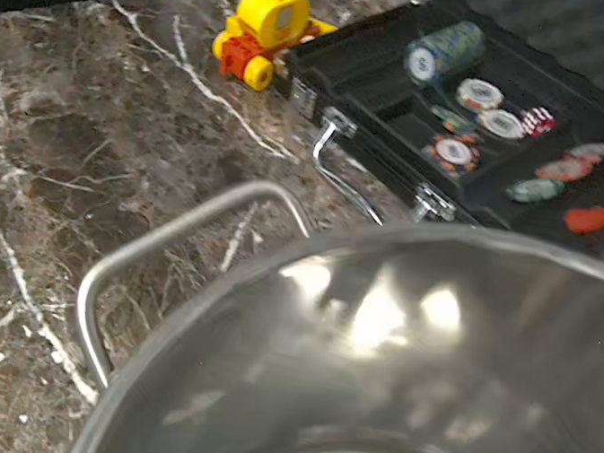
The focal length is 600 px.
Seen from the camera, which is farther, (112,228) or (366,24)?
(366,24)

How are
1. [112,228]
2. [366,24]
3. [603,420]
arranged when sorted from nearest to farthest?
[603,420], [112,228], [366,24]

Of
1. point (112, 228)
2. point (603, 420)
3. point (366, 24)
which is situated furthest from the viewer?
point (366, 24)

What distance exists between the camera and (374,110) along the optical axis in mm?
537

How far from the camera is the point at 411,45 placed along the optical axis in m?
0.591

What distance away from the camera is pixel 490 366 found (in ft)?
0.921

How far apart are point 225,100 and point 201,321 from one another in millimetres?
386

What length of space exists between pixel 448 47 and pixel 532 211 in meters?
0.176

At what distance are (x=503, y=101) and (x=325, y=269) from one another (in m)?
0.428

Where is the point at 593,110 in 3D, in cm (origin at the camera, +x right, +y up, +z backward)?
(24.7, 9.0, -56.3)

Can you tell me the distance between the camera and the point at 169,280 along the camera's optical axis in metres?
0.410

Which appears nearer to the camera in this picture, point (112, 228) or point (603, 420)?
point (603, 420)

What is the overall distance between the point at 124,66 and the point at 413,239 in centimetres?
41.6

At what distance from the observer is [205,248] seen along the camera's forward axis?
0.434m

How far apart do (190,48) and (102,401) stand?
0.486 m

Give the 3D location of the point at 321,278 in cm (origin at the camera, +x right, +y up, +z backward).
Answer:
(0.6, -2.0, -23.2)

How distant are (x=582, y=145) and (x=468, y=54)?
0.418ft

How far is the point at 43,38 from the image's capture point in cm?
57.5

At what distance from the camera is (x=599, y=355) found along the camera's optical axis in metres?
0.255

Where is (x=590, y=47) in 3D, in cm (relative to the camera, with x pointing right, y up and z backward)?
(24.6, 14.1, -57.1)

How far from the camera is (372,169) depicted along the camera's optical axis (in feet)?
1.684

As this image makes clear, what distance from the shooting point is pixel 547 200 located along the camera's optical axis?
1.635 feet
